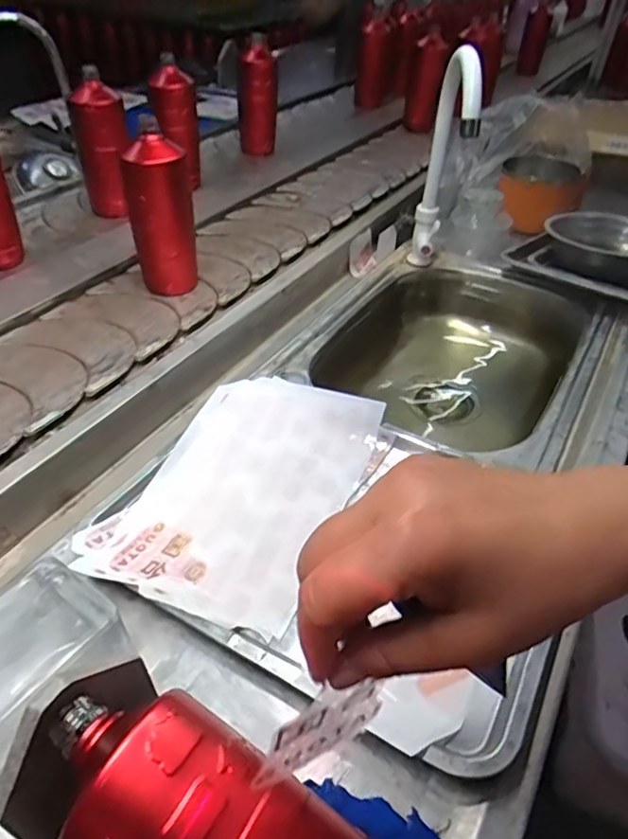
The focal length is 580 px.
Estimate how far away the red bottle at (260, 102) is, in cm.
117.8
